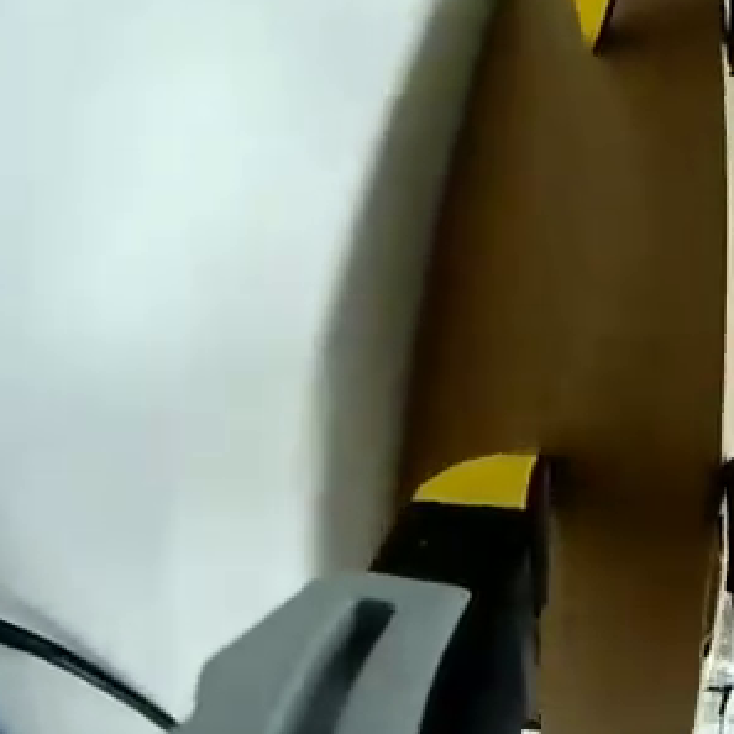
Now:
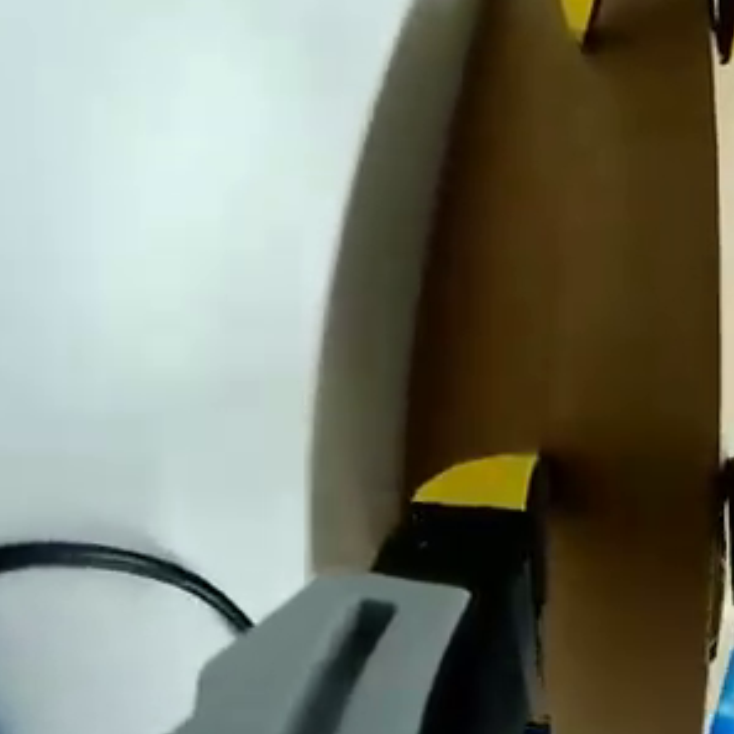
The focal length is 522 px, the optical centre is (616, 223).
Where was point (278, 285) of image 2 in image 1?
[181, 365]
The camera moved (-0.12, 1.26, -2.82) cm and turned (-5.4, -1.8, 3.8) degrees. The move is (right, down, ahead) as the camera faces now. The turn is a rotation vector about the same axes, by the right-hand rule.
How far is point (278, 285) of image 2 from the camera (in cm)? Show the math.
Match in image 1: (181, 365)
Lens distortion: too large to triangulate
Estimated depth ≈ 11.2 cm
